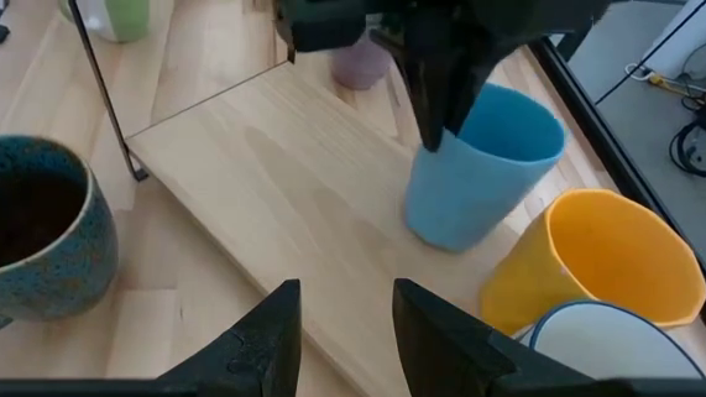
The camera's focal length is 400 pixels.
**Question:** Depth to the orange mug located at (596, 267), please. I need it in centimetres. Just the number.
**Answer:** 26.8

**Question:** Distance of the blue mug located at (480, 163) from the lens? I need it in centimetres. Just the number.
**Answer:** 24.5

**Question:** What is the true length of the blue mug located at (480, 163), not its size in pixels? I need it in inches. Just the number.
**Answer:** 5.0

